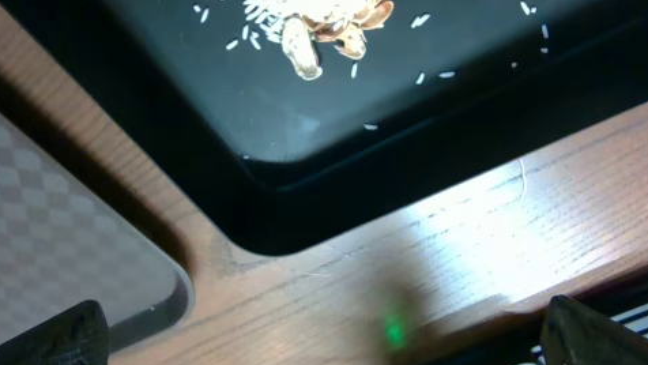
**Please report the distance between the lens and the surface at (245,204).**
Looks like 8.7 inches.

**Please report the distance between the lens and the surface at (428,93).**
Looks like 8.1 inches.

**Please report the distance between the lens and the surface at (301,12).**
Looks like 7.1 inches.

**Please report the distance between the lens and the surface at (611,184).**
Looks like 9.5 inches.

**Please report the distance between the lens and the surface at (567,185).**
Looks like 9.5 inches.

